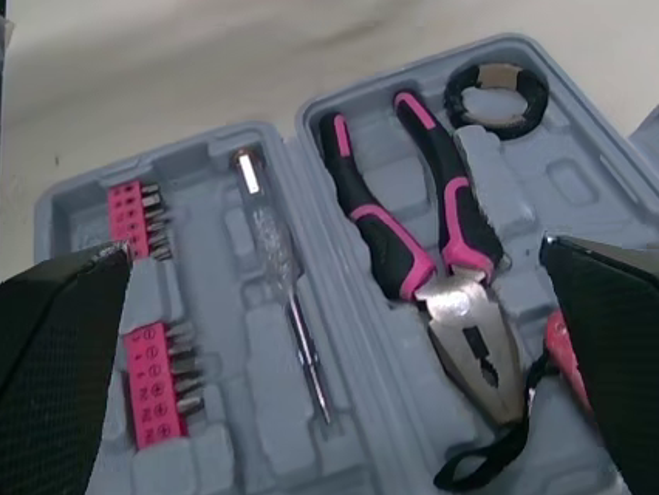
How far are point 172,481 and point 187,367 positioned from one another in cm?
4.1

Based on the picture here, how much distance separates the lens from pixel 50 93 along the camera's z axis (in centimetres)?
34.3

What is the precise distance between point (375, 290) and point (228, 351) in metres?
0.06

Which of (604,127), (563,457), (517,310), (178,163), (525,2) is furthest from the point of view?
(525,2)

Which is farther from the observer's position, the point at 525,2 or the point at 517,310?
the point at 525,2

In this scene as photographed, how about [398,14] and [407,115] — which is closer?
[407,115]

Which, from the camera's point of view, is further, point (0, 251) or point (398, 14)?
point (398, 14)

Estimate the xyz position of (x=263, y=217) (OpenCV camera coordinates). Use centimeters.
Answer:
(-2.9, -1.3, 26.1)

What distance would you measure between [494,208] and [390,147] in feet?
0.18

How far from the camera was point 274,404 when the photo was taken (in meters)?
0.22

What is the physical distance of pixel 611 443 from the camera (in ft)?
0.29

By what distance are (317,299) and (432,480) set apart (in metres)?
0.07

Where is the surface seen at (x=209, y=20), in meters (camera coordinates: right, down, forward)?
(-0.074, -0.139, 0.360)

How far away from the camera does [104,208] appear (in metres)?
0.28

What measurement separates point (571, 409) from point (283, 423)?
95 mm

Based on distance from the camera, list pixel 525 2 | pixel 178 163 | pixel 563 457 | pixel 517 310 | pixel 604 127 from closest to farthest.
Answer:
1. pixel 563 457
2. pixel 517 310
3. pixel 604 127
4. pixel 178 163
5. pixel 525 2

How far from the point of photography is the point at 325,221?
25.2 centimetres

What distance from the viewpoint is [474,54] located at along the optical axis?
0.29 meters

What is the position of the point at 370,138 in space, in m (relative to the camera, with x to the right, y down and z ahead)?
(0.018, -0.051, 0.281)

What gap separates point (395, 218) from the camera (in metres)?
0.26

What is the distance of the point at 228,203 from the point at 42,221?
0.09m

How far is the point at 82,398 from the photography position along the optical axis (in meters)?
0.08

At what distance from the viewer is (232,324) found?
0.24m
